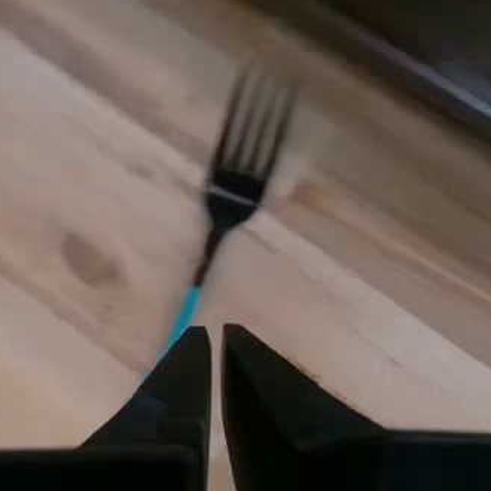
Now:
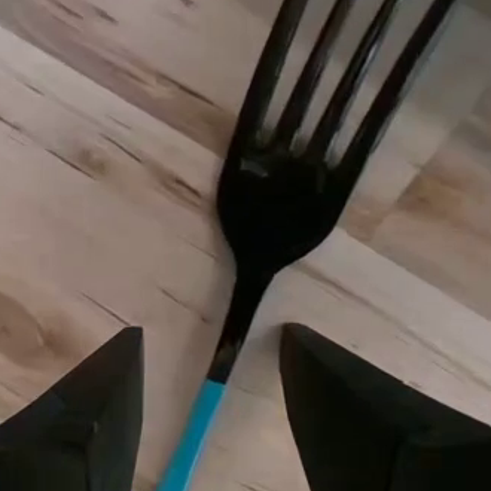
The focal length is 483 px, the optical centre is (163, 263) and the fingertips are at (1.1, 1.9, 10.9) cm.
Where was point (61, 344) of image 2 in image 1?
[115, 273]
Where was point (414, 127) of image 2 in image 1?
[294, 159]
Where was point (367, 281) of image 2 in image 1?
[277, 238]
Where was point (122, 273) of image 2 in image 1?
[154, 231]
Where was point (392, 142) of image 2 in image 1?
[283, 167]
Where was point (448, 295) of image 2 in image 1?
[320, 249]
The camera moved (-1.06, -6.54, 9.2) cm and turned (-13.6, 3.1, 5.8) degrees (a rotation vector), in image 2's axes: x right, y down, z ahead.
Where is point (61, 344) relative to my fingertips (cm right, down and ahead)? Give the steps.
In image 1: (115, 273)
Lens distortion: small
With the camera's turn undone = (115, 273) rotated by (13.6, -3.1, -5.8) degrees = (82, 163)
Parallax in y = 163 - 344 = -181 px
Pixels from centre = 163 - 263 = -100 px
Depth = (focal length * move down - pixels from centre * move ahead) / parallax = (483 * (-6.54) - (-100) * 9.2) / (-181) = (-3158.82 - (-920)) / (-181) = -2238.82 / (-181) = 12.4 cm
Right of the camera = (x - centre x) * depth / focal length = (61 - 163) * 12.4 / 483 = -2.6 cm
Down from the camera = (y - centre y) * depth / focal length = (344 - 263) * 12.4 / 483 = 2.1 cm
Offset = (right, down, depth) - fingertips = (-2.6, 2.1, 12.4) - (1.1, 1.9, 10.9) = (-3.7, 0.2, 1.5) cm
Between the fingers? maybe
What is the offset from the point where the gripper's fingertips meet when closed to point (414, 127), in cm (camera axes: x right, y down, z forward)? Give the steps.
In image 1: (294, 159)
Lens distortion: small
With the camera's turn undone = (294, 159) rotated by (13.6, -3.1, -5.8) degrees = (258, 20)
Parallax in x = 258 - 414 = -156 px
Pixels from centre = 258 - 163 = 95 px
Depth = (focal length * move right - pixels from centre * move ahead) / parallax = (483 * (-1.06) - 95 * 9.2) / (-156) = (-511.98 - 874) / (-156) = -1385.98 / (-156) = 8.9 cm
Right of the camera = (x - centre x) * depth / focal length = (414 - 163) * 8.9 / 483 = 4.6 cm
Down from the camera = (y - centre y) * depth / focal length = (127 - 263) * 8.9 / 483 = -2.5 cm
Offset = (right, down, depth) - fingertips = (4.6, -2.5, 8.9) - (1.1, 1.9, 10.9) = (3.5, -4.4, -2.0) cm
Between the fingers? no
